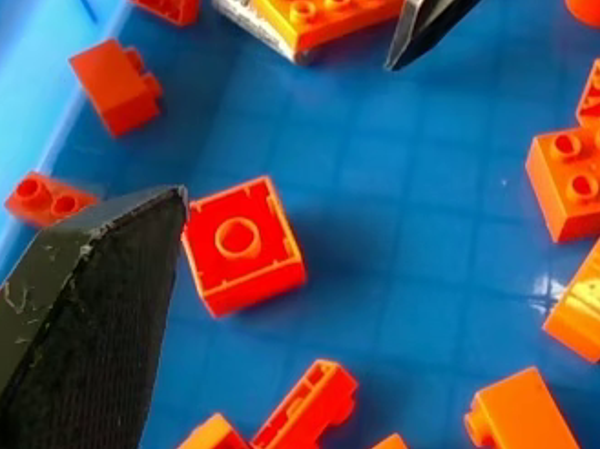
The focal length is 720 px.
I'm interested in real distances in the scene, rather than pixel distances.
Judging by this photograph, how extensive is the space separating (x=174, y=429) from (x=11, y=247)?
85mm

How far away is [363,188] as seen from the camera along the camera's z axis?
0.241 m

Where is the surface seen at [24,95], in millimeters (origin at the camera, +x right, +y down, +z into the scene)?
(-92, -44, 247)

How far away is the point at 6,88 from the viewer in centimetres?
23.9

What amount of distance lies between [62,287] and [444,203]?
179 mm

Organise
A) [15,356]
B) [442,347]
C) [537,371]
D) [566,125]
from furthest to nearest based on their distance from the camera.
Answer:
[566,125], [442,347], [537,371], [15,356]

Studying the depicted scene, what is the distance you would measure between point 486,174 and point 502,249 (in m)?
0.028

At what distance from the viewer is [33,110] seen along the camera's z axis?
0.824 ft

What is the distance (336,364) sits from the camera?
198 mm

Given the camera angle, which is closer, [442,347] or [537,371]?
[537,371]

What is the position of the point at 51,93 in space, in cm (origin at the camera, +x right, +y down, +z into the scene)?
(-8.7, -4.6, 25.8)

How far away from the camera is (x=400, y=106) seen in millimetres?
255

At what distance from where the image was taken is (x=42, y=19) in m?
0.248

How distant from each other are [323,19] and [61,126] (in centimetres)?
10.1

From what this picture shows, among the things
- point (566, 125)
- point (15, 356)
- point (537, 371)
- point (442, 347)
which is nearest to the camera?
point (15, 356)

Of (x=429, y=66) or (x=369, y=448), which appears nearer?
(x=369, y=448)

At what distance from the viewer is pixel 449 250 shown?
0.226m

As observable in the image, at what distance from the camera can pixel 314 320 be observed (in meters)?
0.221

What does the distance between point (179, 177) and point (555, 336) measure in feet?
0.437

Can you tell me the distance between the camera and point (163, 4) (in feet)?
0.917

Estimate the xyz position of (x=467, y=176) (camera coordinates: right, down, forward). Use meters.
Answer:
(0.057, -0.016, 0.238)

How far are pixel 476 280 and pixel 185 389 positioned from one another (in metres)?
0.093
